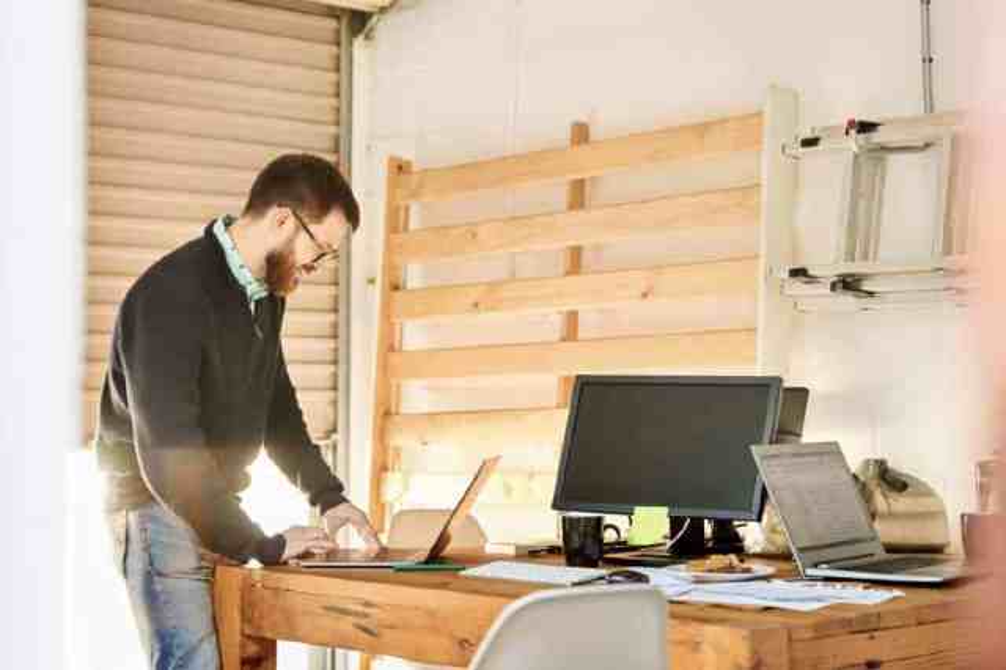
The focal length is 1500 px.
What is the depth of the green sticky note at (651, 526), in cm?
322.5
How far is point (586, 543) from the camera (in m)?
3.068
